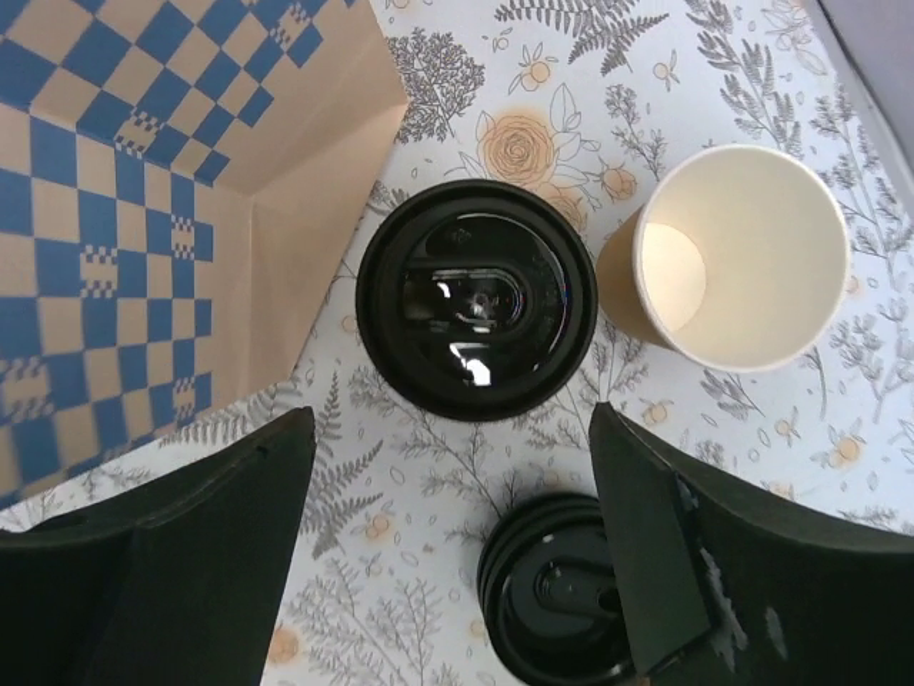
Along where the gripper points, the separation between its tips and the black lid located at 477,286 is 6 centimetres.
